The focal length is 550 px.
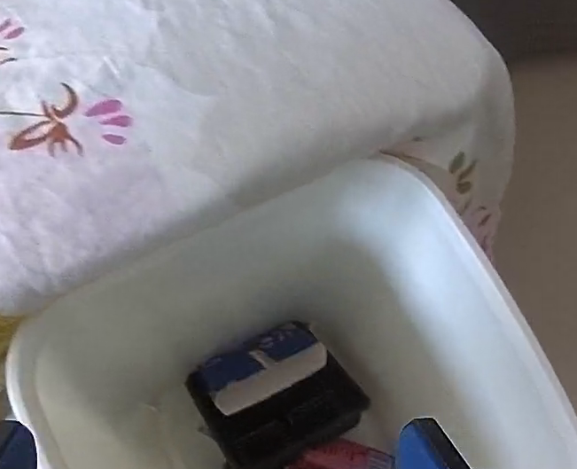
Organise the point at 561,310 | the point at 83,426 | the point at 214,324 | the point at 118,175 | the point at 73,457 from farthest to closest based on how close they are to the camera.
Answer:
the point at 561,310
the point at 214,324
the point at 83,426
the point at 73,457
the point at 118,175

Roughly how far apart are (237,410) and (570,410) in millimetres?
247

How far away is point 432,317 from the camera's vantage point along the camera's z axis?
0.310 metres

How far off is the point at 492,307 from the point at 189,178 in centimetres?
15.5

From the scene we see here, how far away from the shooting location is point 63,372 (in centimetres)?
25.3

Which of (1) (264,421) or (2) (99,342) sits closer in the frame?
(2) (99,342)

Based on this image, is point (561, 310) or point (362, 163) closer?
point (362, 163)

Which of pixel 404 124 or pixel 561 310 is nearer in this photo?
pixel 404 124

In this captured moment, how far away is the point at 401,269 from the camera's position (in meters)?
0.321

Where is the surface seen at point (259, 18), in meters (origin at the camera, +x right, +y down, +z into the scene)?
(-0.012, -0.102, 0.243)

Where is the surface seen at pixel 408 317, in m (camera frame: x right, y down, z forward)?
(0.076, 0.051, 0.335)

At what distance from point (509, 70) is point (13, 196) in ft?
2.129

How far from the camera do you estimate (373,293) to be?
14.27 inches

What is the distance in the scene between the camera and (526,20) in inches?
21.97

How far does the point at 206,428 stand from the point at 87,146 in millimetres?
306

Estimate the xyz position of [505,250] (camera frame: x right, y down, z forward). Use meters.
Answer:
(0.234, 0.013, 0.556)

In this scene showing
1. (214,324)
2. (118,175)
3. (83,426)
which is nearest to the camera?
(118,175)

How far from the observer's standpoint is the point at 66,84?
21.8cm

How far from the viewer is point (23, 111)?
21.0 cm

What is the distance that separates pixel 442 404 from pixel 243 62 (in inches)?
9.42

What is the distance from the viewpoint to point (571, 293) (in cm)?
54.7

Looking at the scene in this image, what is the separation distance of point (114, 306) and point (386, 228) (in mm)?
154

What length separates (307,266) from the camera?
1.160 ft
